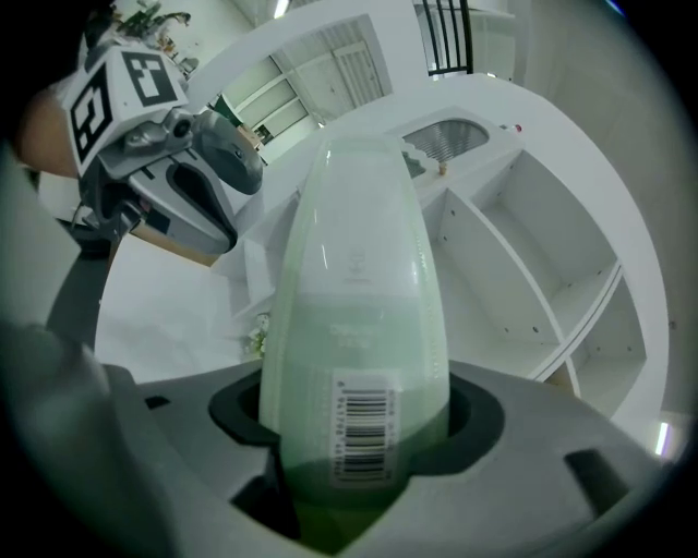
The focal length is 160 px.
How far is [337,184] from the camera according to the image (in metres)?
0.093

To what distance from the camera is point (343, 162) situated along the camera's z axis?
101 mm

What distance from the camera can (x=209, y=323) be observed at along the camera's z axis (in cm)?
47.4

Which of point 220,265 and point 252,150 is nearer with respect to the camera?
point 220,265

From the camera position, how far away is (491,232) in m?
0.257

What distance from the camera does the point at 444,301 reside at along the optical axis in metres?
0.458

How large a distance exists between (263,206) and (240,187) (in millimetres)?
294

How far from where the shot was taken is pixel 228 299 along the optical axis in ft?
1.919

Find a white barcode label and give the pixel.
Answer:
[363, 426]

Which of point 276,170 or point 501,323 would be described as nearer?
point 501,323

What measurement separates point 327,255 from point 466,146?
0.515 metres

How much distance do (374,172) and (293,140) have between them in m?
5.514

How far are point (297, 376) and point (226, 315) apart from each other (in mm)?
687

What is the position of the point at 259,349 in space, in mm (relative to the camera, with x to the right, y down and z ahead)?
(-262, 212, 412)

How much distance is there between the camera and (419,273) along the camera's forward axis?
0.216ft

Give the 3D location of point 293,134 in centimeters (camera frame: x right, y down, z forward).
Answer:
(-167.2, -415.0, 382.4)

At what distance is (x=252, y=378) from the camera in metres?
0.062

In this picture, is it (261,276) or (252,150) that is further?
(252,150)
